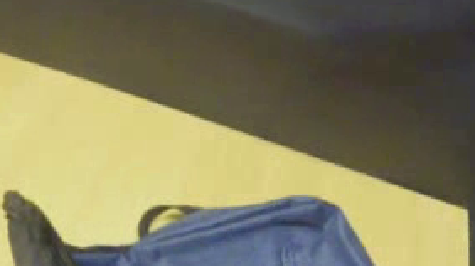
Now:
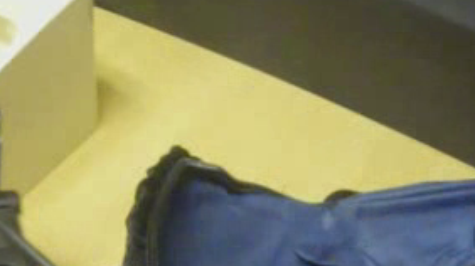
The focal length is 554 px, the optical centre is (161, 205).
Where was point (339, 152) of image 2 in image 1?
[167, 156]
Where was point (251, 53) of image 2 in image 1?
[67, 62]
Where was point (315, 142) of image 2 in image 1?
[142, 147]
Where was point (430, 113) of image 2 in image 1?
[253, 108]
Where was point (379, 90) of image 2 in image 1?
[197, 89]
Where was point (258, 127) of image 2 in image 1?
[78, 139]
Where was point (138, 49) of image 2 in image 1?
out of view
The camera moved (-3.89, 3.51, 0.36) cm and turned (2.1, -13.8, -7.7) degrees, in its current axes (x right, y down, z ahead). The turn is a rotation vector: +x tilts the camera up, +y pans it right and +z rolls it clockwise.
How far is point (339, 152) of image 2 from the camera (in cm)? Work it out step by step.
Same point in image 1: (167, 156)
Lens distortion: too large to triangulate
Estimated depth ≈ 53.1 cm
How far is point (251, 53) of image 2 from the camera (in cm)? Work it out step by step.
Same point in image 1: (67, 62)
Lens distortion: too large to triangulate
Estimated depth ≈ 61.0 cm
